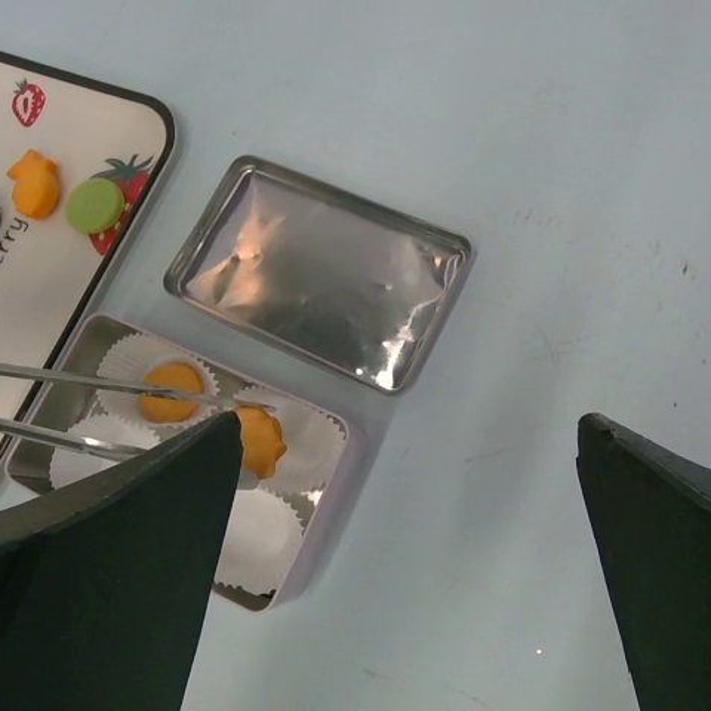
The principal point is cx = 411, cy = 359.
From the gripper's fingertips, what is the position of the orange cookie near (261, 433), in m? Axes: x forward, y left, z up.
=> [0.173, 0.082, -0.024]
